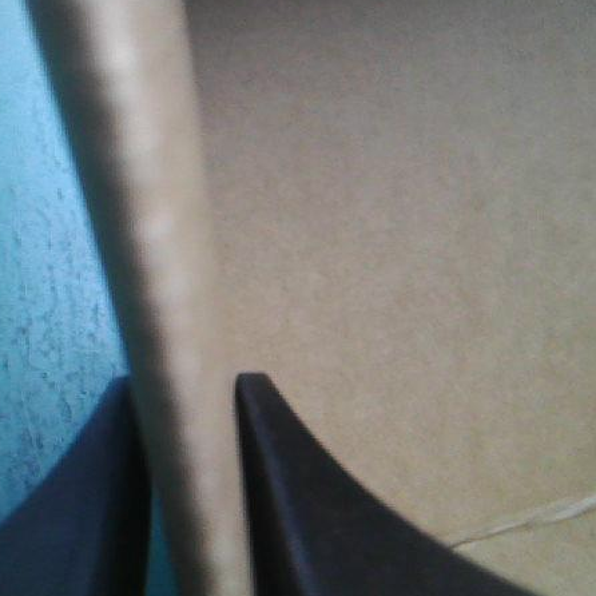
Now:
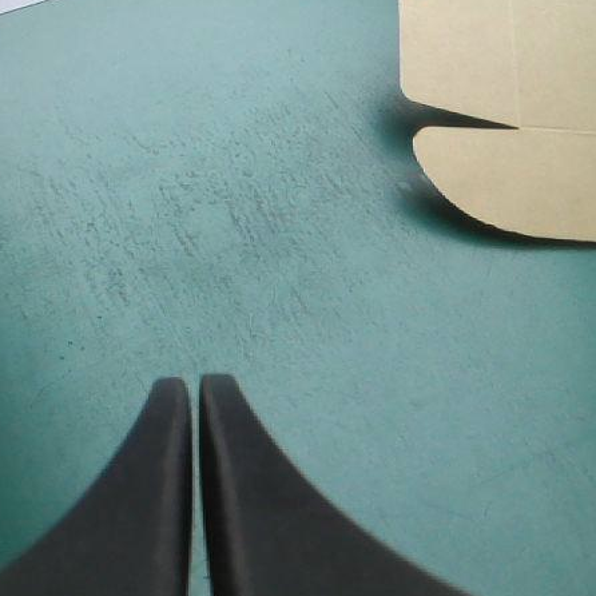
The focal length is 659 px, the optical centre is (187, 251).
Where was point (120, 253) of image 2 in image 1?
[51, 402]
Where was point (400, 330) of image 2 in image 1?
out of view
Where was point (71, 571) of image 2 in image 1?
on the gripper
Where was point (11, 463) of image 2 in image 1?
out of view
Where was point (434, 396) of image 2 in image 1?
out of view
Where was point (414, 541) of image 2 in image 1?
out of view
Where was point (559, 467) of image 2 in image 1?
out of view
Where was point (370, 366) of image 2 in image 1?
out of view
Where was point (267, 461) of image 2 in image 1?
on the gripper
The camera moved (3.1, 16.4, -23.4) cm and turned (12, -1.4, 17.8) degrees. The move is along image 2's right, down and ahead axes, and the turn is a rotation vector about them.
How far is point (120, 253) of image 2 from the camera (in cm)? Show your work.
Same point in image 1: (51, 402)
Lens distortion: small
With the camera's turn undone = (51, 402) rotated by (-12, 1.4, -17.8) degrees = (136, 590)
Shift in y = 590 - 253 = 337 px
Pixels from centre = 590 - 251 = 339 px
Depth = (focal length * move down - pixels from centre * move ahead) / shift = (659 * 16.4 - 339 * (-23.4)) / 337 = (10807.6 - (-7932.6)) / 337 = 18740.2 / 337 = 55.6 cm
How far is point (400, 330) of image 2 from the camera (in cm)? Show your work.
Same point in image 1: out of view, so can't triangulate
Estimated depth: about 50.5 cm
